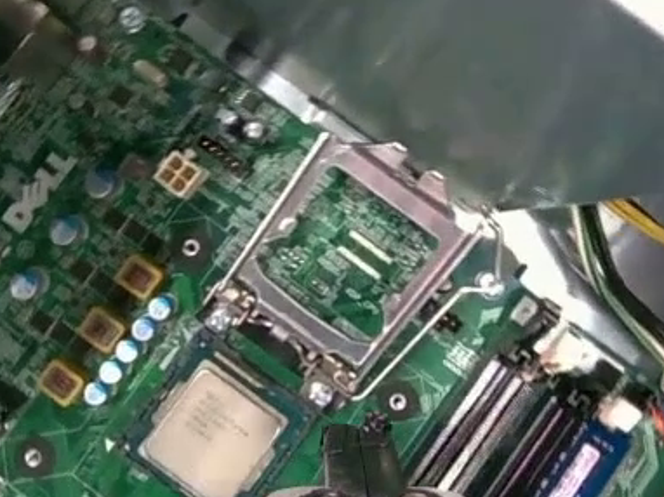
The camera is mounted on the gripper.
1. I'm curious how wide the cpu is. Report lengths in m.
Somewhere near 0.034 m.
